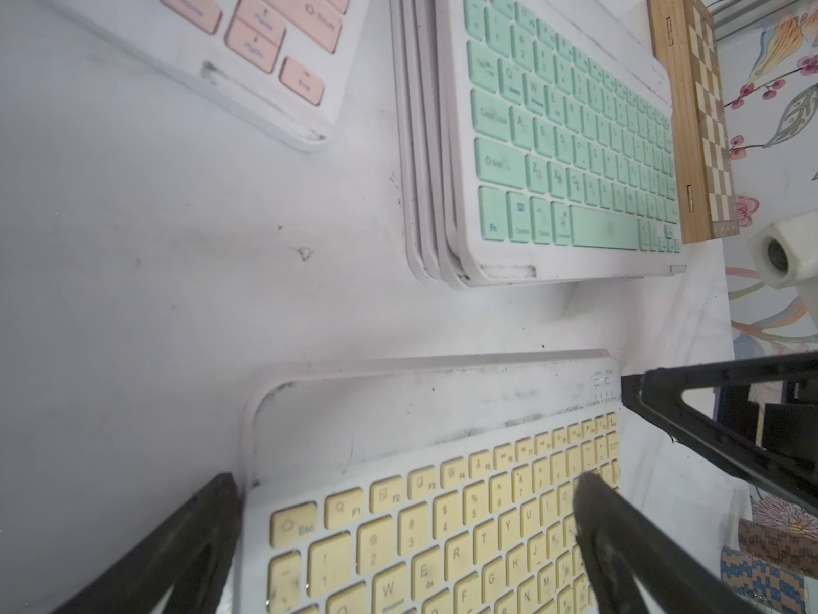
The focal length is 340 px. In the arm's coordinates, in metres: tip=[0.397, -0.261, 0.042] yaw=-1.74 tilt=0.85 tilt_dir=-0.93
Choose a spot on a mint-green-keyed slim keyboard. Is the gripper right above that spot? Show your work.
Mint-green-keyed slim keyboard: at (557, 203)
Where the gripper would land: (365, 469)
Error right in the image ≈ 0.084 m
Error up in the image ≈ 0.097 m
Image right, in the arm's axes = (cos(yaw), sin(yaw)) = (cos(-1.74), sin(-1.74)) = (-0.168, -0.986)
Image up, in the arm's axes = (-sin(yaw), cos(yaw)) = (0.986, -0.168)
Move = error right × image right + error up × image up = 0.084 × (-0.168, -0.986) + 0.097 × (0.986, -0.168) = (0.082, -0.099) m
Target = tip + move = (0.397, -0.261) + (0.082, -0.099) = (0.479, -0.360) m
Length of the move = √(0.082² + (-0.099)²) = 0.129 m
Lined up (within 0.02 m)? 0.129 ≥ 0.02, so no
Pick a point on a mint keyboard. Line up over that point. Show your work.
Mint keyboard: at (573, 141)
Where the gripper would land: (365, 469)
Error right in the image ≈ 0.103 m
Error up in the image ≈ 0.130 m
Image right, in the arm's axes = (cos(yaw), sin(yaw)) = (cos(-1.74), sin(-1.74)) = (-0.168, -0.986)
Image up, in the arm's axes = (-sin(yaw), cos(yaw)) = (0.986, -0.168)
Move = error right × image right + error up × image up = 0.103 × (-0.168, -0.986) + 0.130 × (0.986, -0.168) = (0.111, -0.123) m
Target = tip + move = (0.397, -0.261) + (0.111, -0.123) = (0.508, -0.384) m
Length of the move = √(0.111² + (-0.123)²) = 0.166 m
Lined up before moving (within 0.02 m)? 0.166 ≥ 0.02, so no
